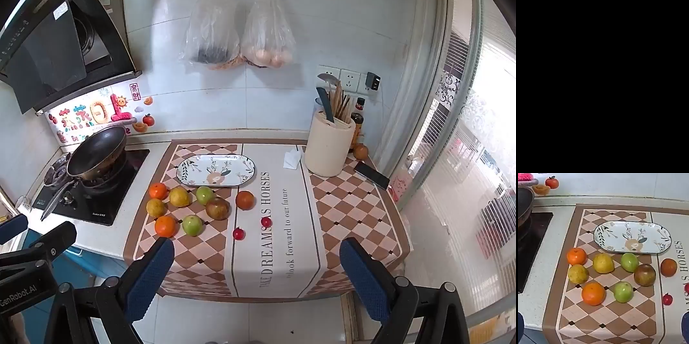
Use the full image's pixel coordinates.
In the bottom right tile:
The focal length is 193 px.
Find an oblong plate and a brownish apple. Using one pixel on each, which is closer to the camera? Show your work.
Oblong plate: pixel (660, 234), depth: about 69.0 cm
Brownish apple: pixel (644, 275), depth: about 54.0 cm
Compare the depths: 54.0 < 69.0
Answer: brownish apple
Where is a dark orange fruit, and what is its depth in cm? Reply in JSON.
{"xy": [669, 267], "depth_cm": 55.8}
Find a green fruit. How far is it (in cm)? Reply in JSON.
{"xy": [629, 262], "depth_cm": 56.9}
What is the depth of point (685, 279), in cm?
56.4
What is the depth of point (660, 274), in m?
0.581
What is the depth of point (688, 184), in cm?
73.0
